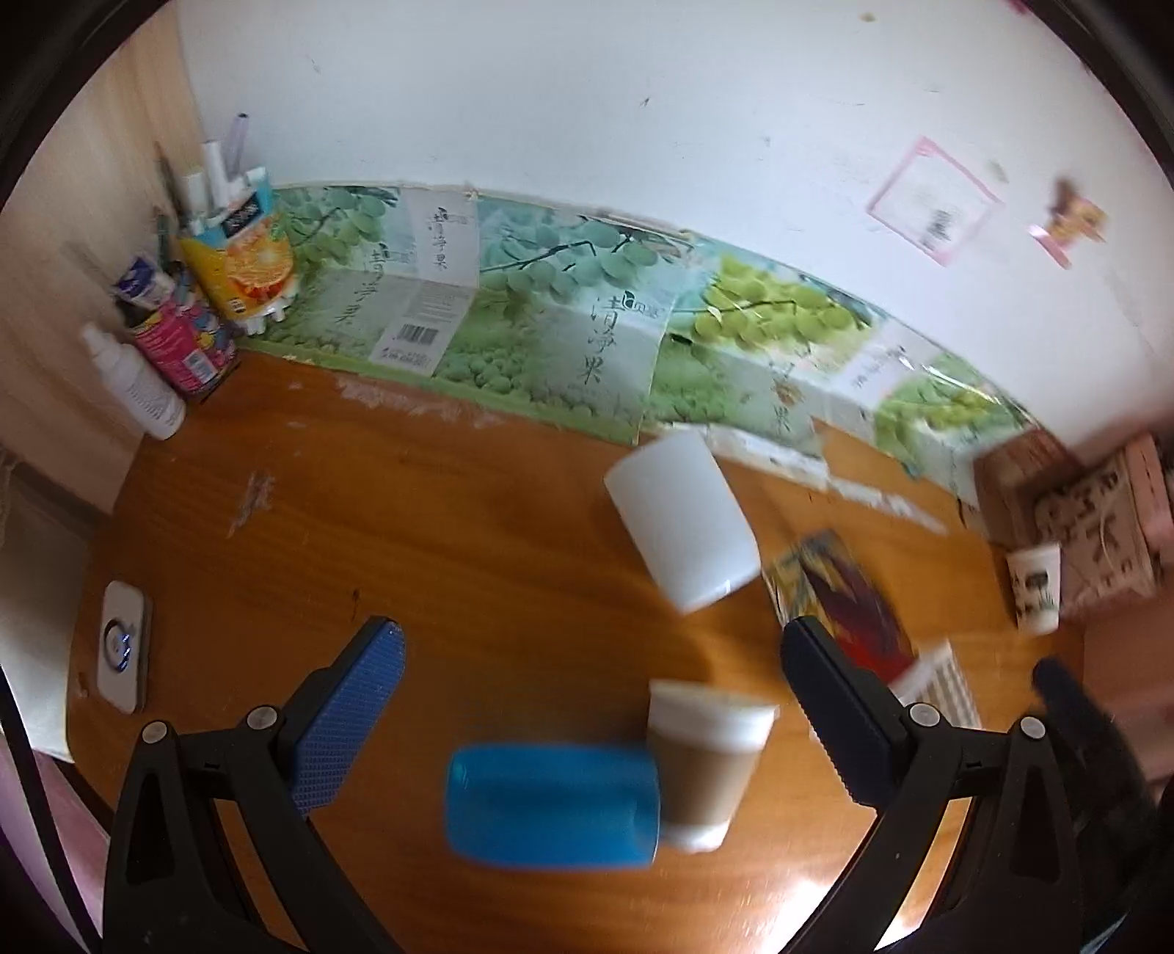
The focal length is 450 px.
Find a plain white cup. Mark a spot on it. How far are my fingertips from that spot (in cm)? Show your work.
Where the fingertips would meet: at (587, 609), depth: about 13.1 cm
Plain white cup: at (674, 501), depth: about 23.9 cm
Forward = object depth - fingertip depth = 23.9 - 13.1 = 10.8 cm
Right of the fingertips: about 4.6 cm
Down from the fingertips: about -2.9 cm
Total distance = sqrt(forward^2 + right^2 + down^2) = sqrt(10.8^2 + 4.6^2 + (-2.9)^2) = 12.1 cm
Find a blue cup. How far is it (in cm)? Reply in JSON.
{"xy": [519, 806], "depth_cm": 16.9}
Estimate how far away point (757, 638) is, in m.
0.269
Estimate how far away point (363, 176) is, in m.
0.244
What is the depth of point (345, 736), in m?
0.073
